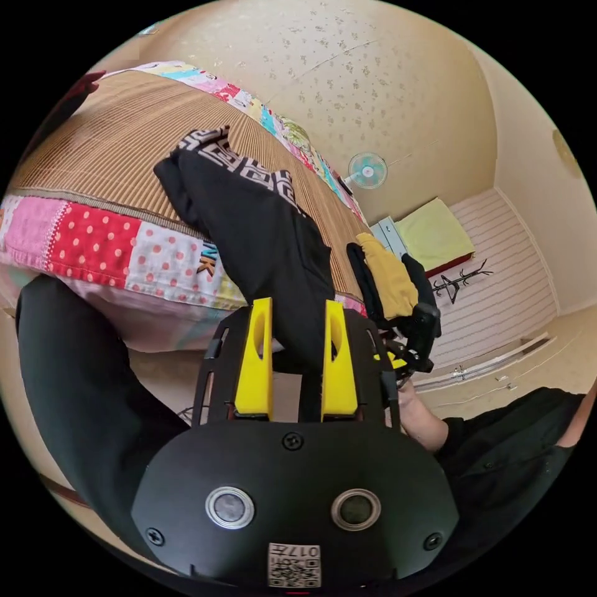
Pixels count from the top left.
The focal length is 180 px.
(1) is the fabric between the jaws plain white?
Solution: No, it's mostly black.
(2) In the actual world, the yellow garment near (388, 273) is how far from the small fan near (367, 171), in inches? Leave out the unit.
Solution: 61.3
(3) I need the actual distance from the spot at (456, 297) to the spot at (225, 308), not the on-screen one. Report lengths in inches. Leave out the unit.
Solution: 114.1
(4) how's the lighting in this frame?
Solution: Indoor, fairly even and bright enough.
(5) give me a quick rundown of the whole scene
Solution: A fisheye view of a bedroom, with a black gripper with yellow jaws at a black patterned garment lying on a bed. The bed has a brown striped mat and colourful patchwork edging, with more dark and yellow clothes at its side. A fan and a yellow-green covered surface are further back, and someone's arm and dark clothing show near the bottom.
